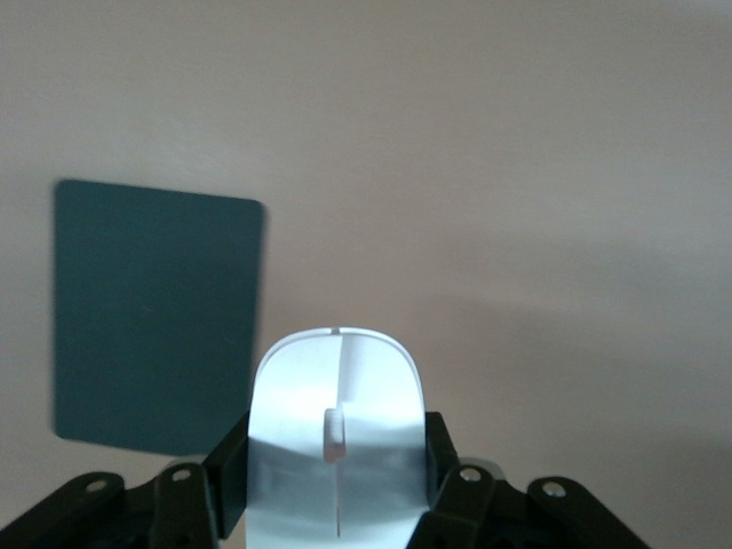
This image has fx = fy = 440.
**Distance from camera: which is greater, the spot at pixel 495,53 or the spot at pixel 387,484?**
the spot at pixel 495,53

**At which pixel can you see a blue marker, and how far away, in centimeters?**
not visible

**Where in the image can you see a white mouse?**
339,412

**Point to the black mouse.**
not in this picture

